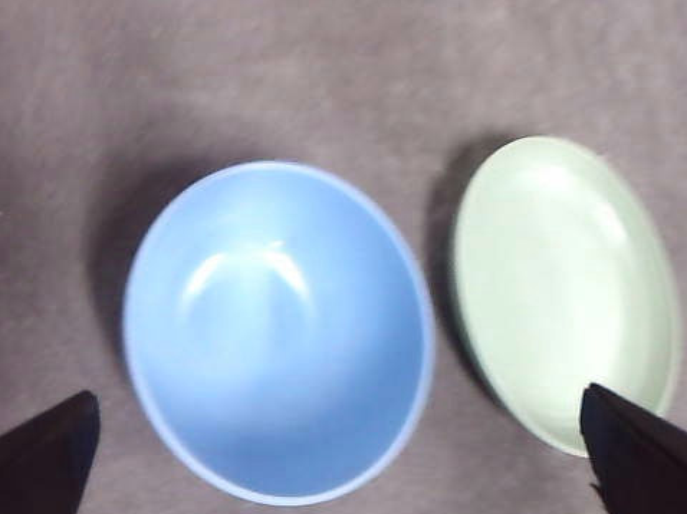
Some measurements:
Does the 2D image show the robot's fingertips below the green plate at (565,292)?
yes
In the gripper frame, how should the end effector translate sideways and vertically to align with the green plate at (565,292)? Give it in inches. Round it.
right: 6 inches; down: 4 inches
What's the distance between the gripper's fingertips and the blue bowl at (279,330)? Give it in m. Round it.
approx. 0.19 meters
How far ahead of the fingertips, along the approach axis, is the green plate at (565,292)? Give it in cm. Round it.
approx. 29 centimeters
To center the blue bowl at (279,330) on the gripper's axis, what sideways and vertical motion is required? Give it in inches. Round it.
left: 1 inch; down: 3 inches
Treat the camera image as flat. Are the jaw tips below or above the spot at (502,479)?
above
